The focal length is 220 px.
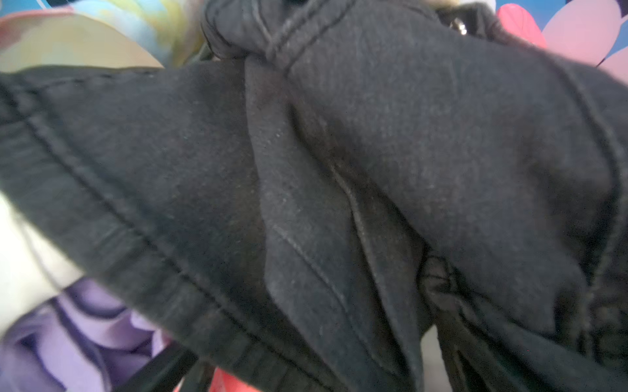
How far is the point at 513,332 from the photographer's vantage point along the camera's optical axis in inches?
2.50

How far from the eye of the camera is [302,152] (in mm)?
74

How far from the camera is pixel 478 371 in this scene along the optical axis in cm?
6.8

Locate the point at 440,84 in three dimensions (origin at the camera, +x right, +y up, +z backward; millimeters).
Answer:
(30, 27, -59)

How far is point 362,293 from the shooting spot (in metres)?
0.075

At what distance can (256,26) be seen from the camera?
0.071m

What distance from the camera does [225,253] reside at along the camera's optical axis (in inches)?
2.66

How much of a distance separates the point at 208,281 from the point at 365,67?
0.238 ft

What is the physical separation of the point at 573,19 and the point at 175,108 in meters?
0.399

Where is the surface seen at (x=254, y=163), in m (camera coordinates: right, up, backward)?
(-0.026, 0.009, -0.076)

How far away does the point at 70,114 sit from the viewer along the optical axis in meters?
0.062

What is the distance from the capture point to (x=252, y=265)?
70mm

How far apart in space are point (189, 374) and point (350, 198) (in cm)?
7.4

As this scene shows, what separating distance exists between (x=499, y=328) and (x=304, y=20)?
0.103m
